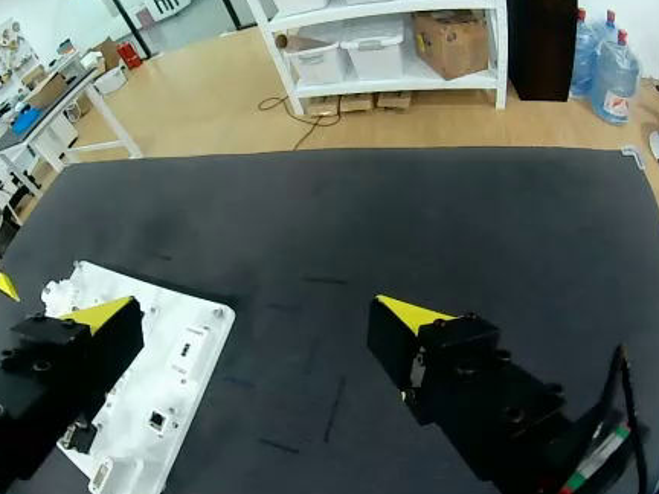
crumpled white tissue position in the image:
No crumpled white tissue visible
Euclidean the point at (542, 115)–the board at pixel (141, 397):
1679 mm
